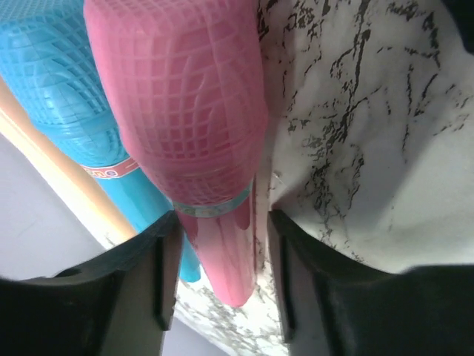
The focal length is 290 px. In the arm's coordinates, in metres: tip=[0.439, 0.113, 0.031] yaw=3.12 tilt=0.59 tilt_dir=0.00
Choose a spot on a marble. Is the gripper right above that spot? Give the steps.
Marble: at (367, 162)
Going straight down, the gripper lands at: (227, 218)
Offset right in the image ≈ 0.049 m
Offset up in the image ≈ 0.054 m
Image right, in the arm's axes = (cos(yaw), sin(yaw)) = (cos(3.12), sin(3.12)) = (-1.000, 0.022)
Image up, in the arm's axes = (-sin(yaw), cos(yaw)) = (-0.022, -1.000)
Move = offset right × image right + offset up × image up = 0.049 × (-1.000, 0.022) + 0.054 × (-0.022, -1.000) = (-0.050, -0.053) m
New position = tip + move = (0.439, 0.113) + (-0.050, -0.053) = (0.389, 0.060) m
Length of the move = √((-0.050)² + (-0.053)²) = 0.073 m
Lined up (within 0.02 m)? 0.073 ≥ 0.02, so no
